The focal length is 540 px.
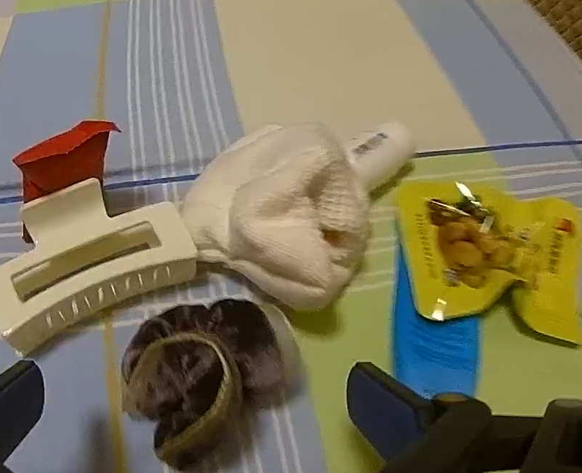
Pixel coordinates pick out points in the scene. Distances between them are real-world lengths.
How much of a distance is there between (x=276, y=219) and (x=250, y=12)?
0.223 m

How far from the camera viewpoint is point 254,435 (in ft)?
0.643

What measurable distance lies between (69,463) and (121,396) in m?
0.034

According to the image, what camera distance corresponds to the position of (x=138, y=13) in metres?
0.341

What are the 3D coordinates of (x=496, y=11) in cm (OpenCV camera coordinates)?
(18.7, -19.2, 41.9)

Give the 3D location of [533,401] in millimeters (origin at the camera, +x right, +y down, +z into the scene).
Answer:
(113, 73, 220)

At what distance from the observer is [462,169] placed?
29.7cm

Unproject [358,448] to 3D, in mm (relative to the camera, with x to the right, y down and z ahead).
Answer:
(29, 82, 199)

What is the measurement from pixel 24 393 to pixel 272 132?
16.0cm

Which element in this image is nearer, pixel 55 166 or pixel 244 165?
pixel 55 166

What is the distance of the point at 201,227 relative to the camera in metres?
0.221

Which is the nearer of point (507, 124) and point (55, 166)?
point (55, 166)

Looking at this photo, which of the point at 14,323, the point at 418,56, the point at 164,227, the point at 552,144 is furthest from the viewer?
the point at 418,56

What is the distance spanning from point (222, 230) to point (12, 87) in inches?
7.02

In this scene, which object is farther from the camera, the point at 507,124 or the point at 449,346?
the point at 507,124

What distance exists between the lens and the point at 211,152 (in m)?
0.276

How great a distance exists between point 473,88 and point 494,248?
5.93 inches

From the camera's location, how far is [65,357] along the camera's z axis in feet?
0.658

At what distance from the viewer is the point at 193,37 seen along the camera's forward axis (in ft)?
1.087

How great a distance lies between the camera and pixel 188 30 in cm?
33.5

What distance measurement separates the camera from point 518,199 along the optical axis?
275 millimetres

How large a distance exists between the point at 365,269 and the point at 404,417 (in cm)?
14.0

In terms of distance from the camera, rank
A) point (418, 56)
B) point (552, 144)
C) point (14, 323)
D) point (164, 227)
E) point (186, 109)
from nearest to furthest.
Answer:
point (14, 323), point (164, 227), point (186, 109), point (552, 144), point (418, 56)
